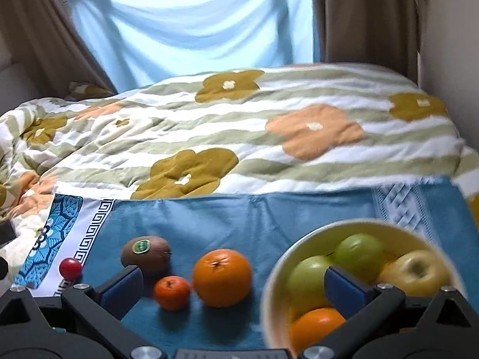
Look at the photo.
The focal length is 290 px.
Suppose the left side of the image were blacked out. Would the part of the bowl seen at (399, 240) be hidden? Answer: no
If a detector's box slid from the large orange seen at (221, 276) onto the small red fruit seen at (70, 269) by mistake, did it slide right or left? Answer: left
To blur out the small red fruit seen at (70, 269) for privacy, which half of the image can stay sharp, right or left? Answer: right
Which image direction, right or left, takes a centred tool away from the bowl seen at (399, 240)? Answer: left
